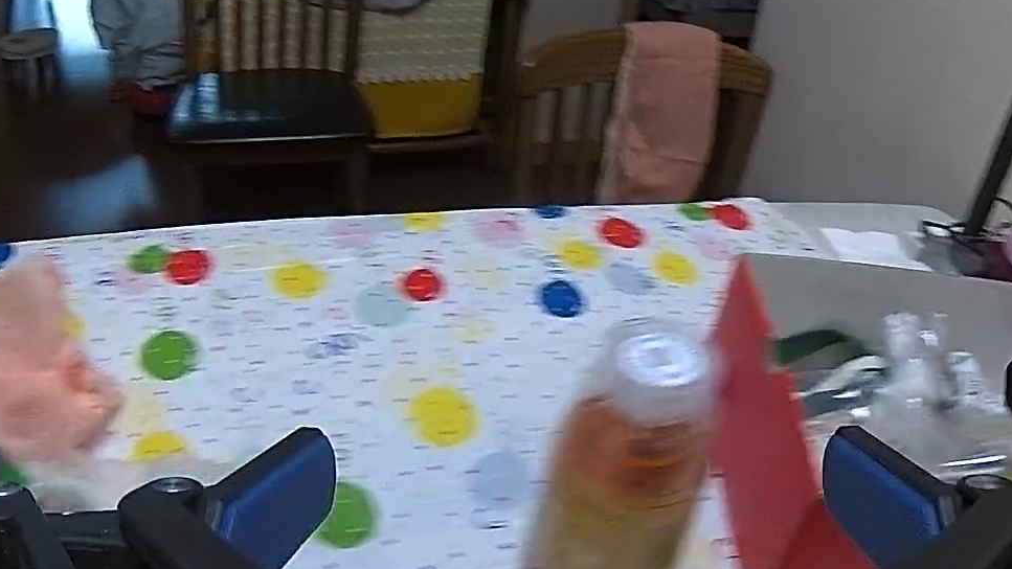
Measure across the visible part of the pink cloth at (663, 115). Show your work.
True size ≈ 16.6 cm
Endpoints: (612, 108), (714, 123)
Apparent size = √((714 - 612)² + (123 - 108)²) = 103 px
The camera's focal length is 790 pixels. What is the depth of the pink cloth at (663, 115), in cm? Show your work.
Depth = focal length × true size / apparent size = 790 × 16.6 / 103 = 127.3 cm
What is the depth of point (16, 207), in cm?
179.9
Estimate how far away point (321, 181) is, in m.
1.981
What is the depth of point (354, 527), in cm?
40.1
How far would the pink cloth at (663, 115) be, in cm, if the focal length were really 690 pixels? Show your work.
Depth = focal length × true size / apparent size = 690 × 16.6 / 103 = 111.2 cm
